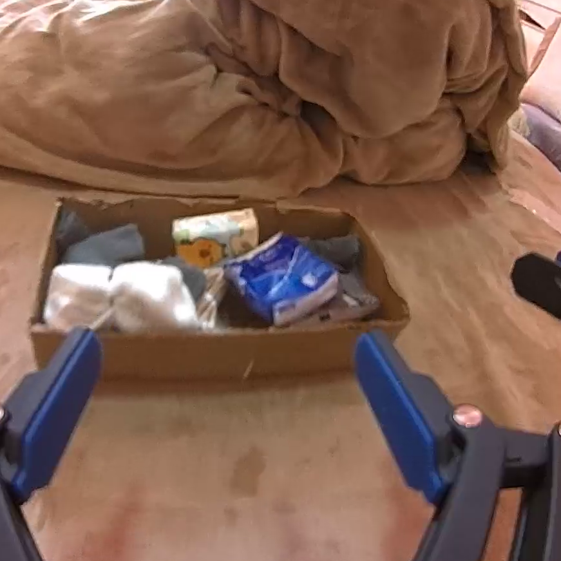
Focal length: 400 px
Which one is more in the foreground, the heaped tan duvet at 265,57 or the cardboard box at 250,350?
Should be the cardboard box.

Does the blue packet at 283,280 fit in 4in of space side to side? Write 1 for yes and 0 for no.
1

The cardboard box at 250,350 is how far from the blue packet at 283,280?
Looks like 2.0in.

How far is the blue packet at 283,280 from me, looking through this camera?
Depth: 10.2in.

